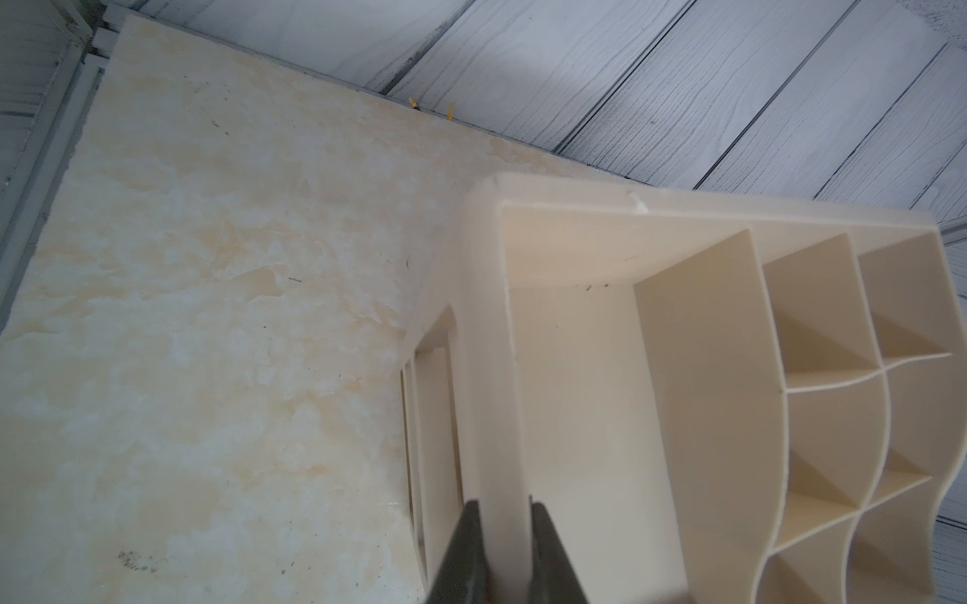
(1) How much lateral travel brings the tool tip in line with the beige organizer at 636,376? Round it.
Solution: right by 8 cm
(2) Forward gap along the approach axis between gripper tips and the beige organizer at 636,376? Round it.
Solution: 9 cm
